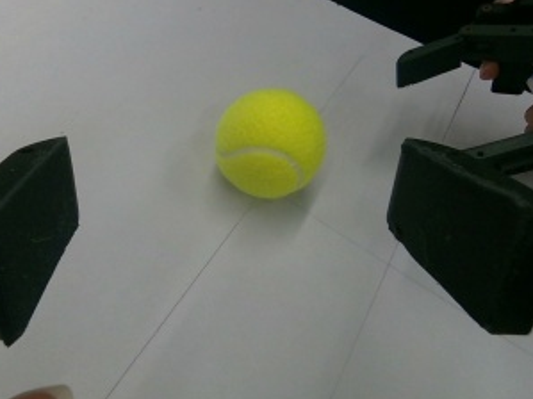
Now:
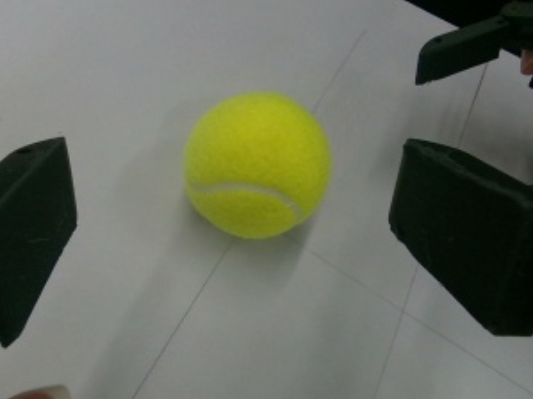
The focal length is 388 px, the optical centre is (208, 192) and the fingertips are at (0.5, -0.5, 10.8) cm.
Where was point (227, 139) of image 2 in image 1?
[247, 116]
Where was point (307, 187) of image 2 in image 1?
[306, 152]
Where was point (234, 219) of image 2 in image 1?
[252, 177]
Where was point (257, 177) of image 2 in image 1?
[269, 142]
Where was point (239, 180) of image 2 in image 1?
[256, 145]
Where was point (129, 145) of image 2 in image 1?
[171, 135]
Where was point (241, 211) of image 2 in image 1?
[257, 168]
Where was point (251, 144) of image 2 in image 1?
[265, 119]
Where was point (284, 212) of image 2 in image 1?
[289, 170]
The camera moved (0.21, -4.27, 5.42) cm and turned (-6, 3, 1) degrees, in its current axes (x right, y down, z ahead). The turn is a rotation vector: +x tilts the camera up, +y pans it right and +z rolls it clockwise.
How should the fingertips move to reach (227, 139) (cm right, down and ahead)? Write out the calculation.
Match in image 1: (247, 116)
Lens distortion: small
Corrected for the turn = (247, 116) rotated by (6, -3, -1) degrees = (226, 73)
Disparity in y = 73 - 139 = -66 px
Pixels from centre = 73 - 192 = -119 px
Depth = (focal length * move down - pixels from centre * move ahead) / disparity = (388 * (-4.27) - (-119) * 5.42) / (-66) = (-1656.76 - (-644.98)) / (-66) = -1011.78 / (-66) = 15.3 cm
Right of the camera = (x - centre x) * depth / focal length = (227 - 208) * 15.3 / 388 = 0.7 cm
Down from the camera = (y - centre y) * depth / focal length = (139 - 192) * 15.3 / 388 = -2.1 cm
From the fingertips = (right, down, depth) - fingertips = (0.7, -2.1, 15.3) - (0.5, -0.5, 10.8) = (0.2, -1.6, 4.5) cm
If I closed now, would that point be between the fingertips? no
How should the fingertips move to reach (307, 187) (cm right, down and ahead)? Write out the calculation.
Match in image 1: (306, 152)
Lens distortion: small
Corrected for the turn = (306, 152) rotated by (6, -3, -1) degrees = (285, 110)
Disparity in y = 110 - 187 = -77 px
Pixels from centre = 110 - 192 = -82 px
Depth = (focal length * move down - pixels from centre * move ahead) / disparity = (388 * (-4.27) - (-82) * 5.42) / (-77) = (-1656.76 - (-444.44)) / (-77) = -1212.32 / (-77) = 15.7 cm
Right of the camera = (x - centre x) * depth / focal length = (307 - 208) * 15.7 / 388 = 4.0 cm
Down from the camera = (y - centre y) * depth / focal length = (187 - 192) * 15.7 / 388 = -0.2 cm
From the fingertips = (right, down, depth) - fingertips = (4.0, -0.2, 15.7) - (0.5, -0.5, 10.8) = (3.5, 0.3, 4.9) cm
If I closed now, would that point be between the fingertips? no
